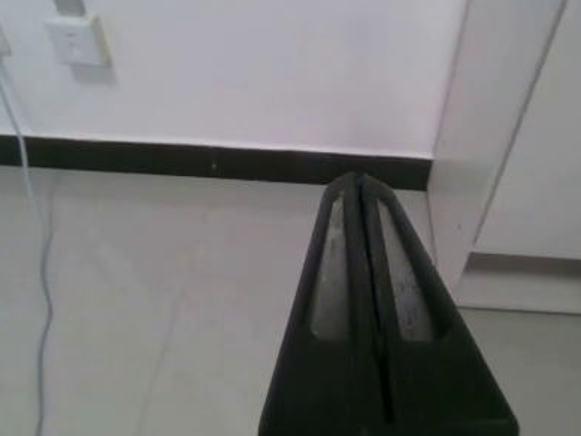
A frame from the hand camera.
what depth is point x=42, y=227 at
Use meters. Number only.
0.845

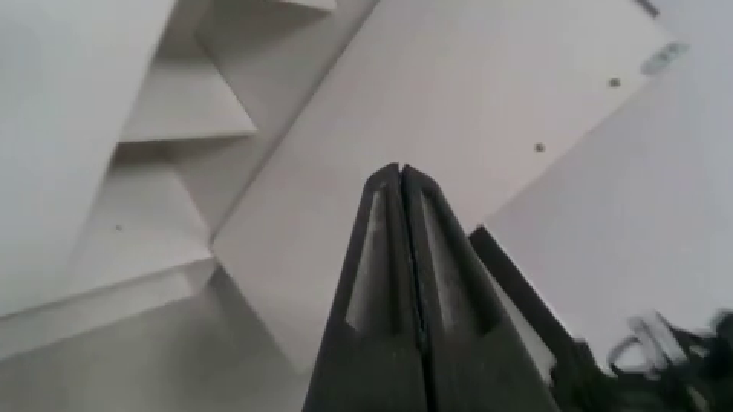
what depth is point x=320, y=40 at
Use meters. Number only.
0.552

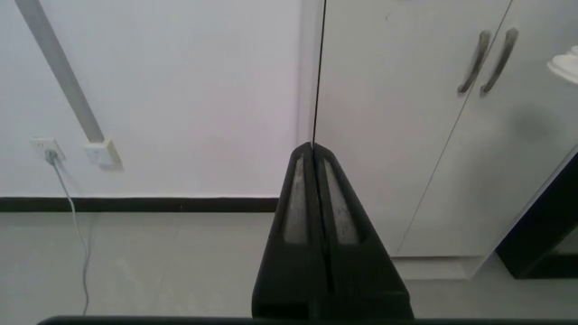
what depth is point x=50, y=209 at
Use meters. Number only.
0.997

